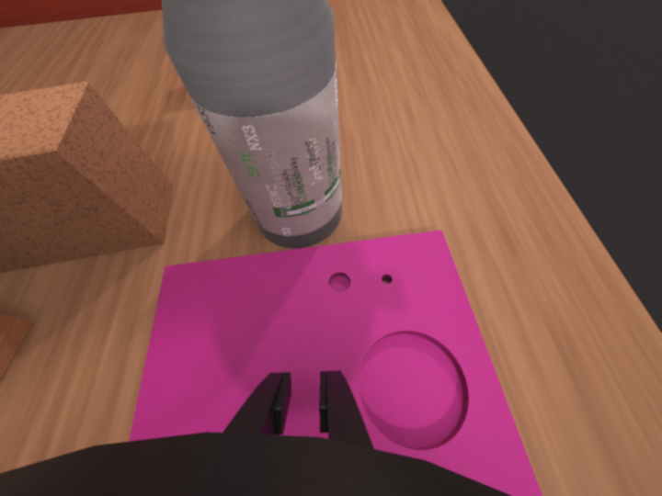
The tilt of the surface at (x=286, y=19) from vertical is 28°.
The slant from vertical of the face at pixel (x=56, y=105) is 90°.
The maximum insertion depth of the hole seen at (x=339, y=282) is 5 millimetres.
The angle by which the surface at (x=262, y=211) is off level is 90°.
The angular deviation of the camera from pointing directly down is 30°.
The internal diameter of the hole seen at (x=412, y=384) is 47 millimetres.
